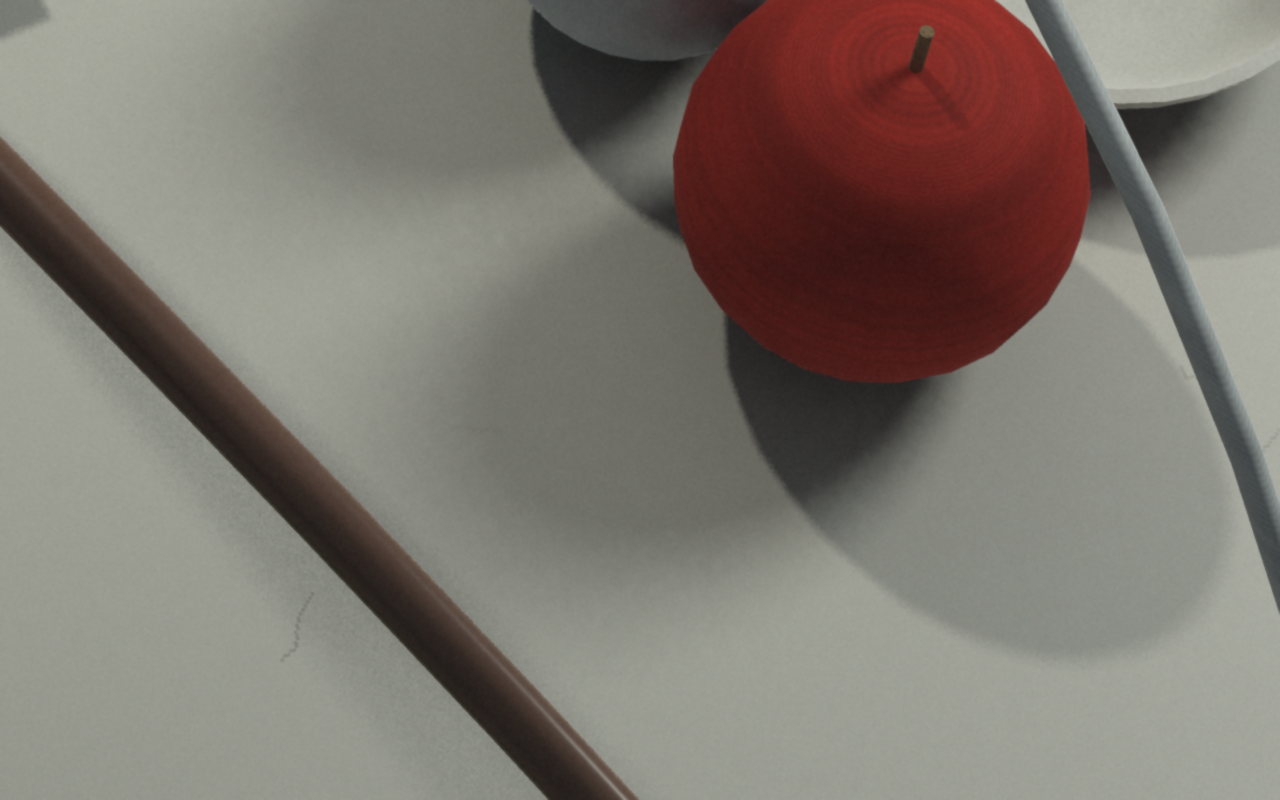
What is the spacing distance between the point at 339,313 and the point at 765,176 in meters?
0.085

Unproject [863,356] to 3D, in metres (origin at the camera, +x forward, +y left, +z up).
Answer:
(0.855, -0.038, 0.007)

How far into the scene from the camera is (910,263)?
841 millimetres

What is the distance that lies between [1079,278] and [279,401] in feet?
0.479

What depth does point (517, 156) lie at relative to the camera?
2.965ft

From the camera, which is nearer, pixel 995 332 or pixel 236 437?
pixel 236 437

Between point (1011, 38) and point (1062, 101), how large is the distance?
0.014 meters

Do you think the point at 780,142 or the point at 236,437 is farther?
the point at 780,142

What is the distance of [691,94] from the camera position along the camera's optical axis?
868mm

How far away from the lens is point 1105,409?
893mm

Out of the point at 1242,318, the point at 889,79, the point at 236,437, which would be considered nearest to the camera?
the point at 236,437

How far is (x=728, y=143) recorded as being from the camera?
2.786 feet

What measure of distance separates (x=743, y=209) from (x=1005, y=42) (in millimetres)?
53

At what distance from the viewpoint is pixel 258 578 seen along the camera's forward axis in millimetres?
853

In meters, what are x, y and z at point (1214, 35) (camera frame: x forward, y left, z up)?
(0.930, -0.105, 0.067)

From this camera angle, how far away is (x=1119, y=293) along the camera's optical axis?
906mm

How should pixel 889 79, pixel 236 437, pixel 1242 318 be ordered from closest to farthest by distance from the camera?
1. pixel 236 437
2. pixel 889 79
3. pixel 1242 318

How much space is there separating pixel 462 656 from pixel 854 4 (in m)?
0.268

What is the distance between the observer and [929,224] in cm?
83.9

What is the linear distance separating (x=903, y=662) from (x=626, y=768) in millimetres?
53

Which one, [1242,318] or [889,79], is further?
[1242,318]

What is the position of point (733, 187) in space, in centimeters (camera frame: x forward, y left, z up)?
(84.8, -1.6, 3.5)

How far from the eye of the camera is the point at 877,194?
0.837 m
